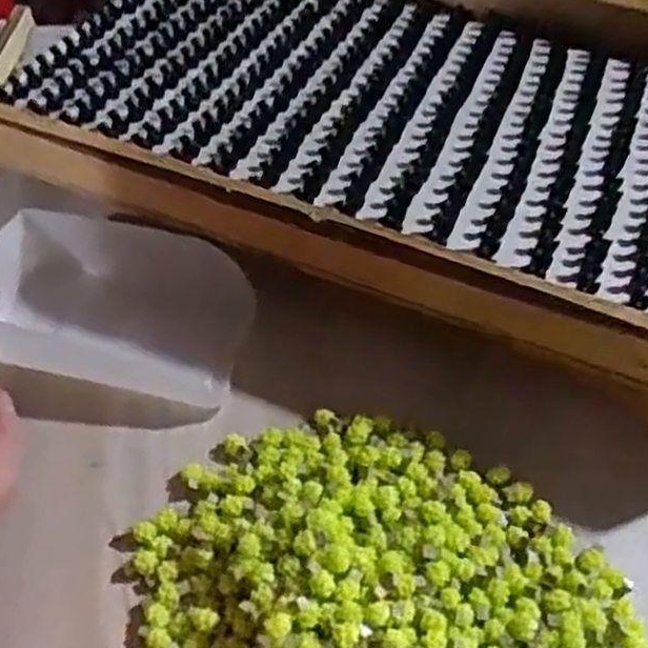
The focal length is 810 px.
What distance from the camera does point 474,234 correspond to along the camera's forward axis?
22.22 inches

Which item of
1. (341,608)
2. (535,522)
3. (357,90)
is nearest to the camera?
(341,608)

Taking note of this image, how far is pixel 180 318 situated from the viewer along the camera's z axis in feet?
1.848

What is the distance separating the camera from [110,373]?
1.751 ft

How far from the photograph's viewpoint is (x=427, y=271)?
49.6 centimetres

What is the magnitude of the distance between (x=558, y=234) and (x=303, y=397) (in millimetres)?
213

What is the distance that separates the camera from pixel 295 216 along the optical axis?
51.2 centimetres

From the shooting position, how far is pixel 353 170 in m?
0.596

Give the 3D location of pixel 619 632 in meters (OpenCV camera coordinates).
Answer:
(0.161, 0.168, 0.432)

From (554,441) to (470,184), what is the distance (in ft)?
0.634

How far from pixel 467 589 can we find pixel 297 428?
14.5 cm

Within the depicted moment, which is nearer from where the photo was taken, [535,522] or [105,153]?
[535,522]

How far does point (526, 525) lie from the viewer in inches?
18.82

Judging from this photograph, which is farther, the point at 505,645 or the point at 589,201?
the point at 589,201

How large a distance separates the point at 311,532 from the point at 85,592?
0.142 metres

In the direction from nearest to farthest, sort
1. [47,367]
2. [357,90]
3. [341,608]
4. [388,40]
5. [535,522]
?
[341,608] < [535,522] < [47,367] < [357,90] < [388,40]

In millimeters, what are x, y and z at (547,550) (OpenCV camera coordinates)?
(131, 133, 468)

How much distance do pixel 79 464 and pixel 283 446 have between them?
0.427 feet

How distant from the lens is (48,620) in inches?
17.72

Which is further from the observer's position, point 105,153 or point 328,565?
point 105,153

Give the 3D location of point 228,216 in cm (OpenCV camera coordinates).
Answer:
(-6.1, -6.9, 52.4)

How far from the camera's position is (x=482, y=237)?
0.548 meters

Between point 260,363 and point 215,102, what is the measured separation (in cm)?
20.4
